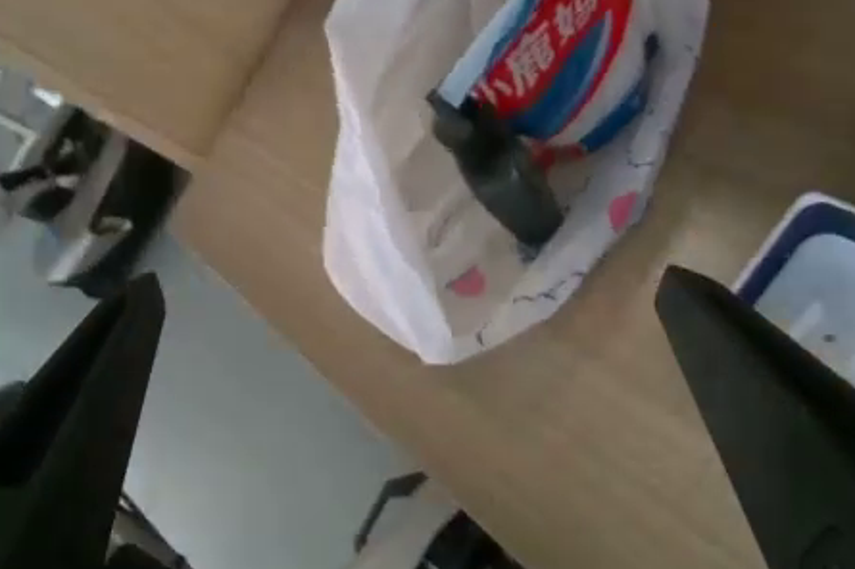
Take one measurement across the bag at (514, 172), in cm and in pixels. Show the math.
Physical span ≈ 20.9 cm
Opposite edges: (333, 172), (656, 172)
Span in the image = 656 - 333 = 323 px
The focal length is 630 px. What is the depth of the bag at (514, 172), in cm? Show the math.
Depth = focal length × physical span / span in the image = 630 × 20.9 / 323 = 40.8 cm
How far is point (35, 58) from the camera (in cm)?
59.1
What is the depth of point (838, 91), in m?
0.376
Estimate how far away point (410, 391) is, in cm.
48.5
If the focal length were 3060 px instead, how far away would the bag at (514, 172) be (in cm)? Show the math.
Depth = focal length × physical span / span in the image = 3060 × 20.9 / 323 = 198.0 cm
